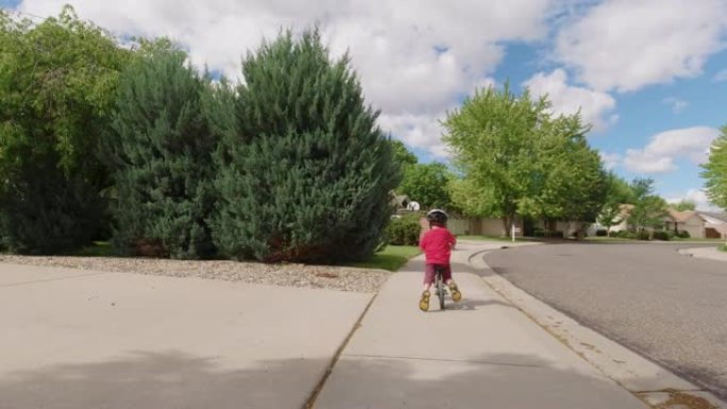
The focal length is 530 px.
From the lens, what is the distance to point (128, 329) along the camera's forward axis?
5723 mm

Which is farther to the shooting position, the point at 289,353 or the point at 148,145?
the point at 148,145

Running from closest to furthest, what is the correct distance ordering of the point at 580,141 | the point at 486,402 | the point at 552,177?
the point at 486,402 < the point at 552,177 < the point at 580,141

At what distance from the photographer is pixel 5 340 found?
5.02m

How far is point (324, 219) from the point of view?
38.2ft

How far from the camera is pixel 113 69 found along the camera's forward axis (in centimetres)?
1416

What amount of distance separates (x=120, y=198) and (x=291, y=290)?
6.34m

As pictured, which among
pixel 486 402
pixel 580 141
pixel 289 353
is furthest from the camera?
pixel 580 141

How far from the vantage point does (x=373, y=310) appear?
300 inches

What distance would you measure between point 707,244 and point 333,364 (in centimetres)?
5321

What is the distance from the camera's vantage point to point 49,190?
14203 millimetres

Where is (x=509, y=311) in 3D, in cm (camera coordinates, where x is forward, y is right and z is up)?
(797, 218, -160)

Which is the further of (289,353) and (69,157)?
(69,157)

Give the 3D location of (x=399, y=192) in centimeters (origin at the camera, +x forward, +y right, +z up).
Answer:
(6212, 415, 136)

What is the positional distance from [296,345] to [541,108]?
159 ft

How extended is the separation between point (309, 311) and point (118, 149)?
8.33 meters

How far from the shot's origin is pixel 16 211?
13.9 metres

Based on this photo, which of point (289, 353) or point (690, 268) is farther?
point (690, 268)

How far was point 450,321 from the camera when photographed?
701 centimetres

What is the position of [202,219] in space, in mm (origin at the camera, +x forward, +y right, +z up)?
(12953, -3910, -361)

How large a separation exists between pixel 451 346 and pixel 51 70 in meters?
12.4

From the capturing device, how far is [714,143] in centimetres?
3556

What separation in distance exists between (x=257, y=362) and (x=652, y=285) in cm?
1089
